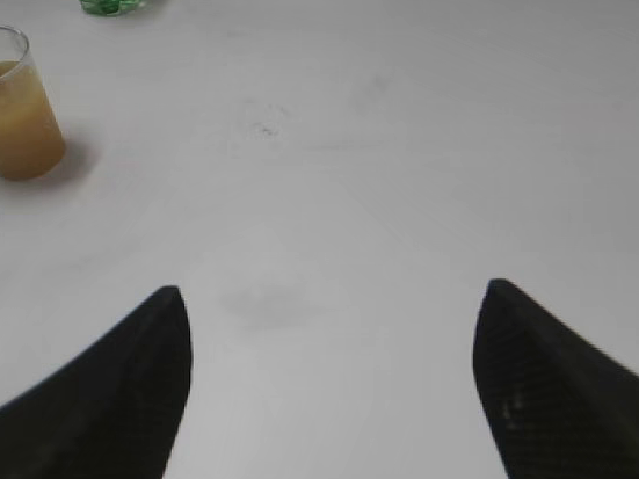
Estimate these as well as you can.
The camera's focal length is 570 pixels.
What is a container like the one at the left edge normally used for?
It is normally used for holding liquids, such as a drink.
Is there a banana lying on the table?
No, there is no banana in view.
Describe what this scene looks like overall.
A mostly bare, pale grey surface fills the view, with a few faint marks on it. A clear container holding something orange-brown sits at the upper left, and part of a green object shows at the top edge. Two dark gripper fingers reach in from the bottom corners.
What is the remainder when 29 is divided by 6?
The remainder is 5.
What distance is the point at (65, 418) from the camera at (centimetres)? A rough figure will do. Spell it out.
Seven centimetres.
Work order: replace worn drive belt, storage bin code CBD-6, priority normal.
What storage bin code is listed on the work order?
CBD-6
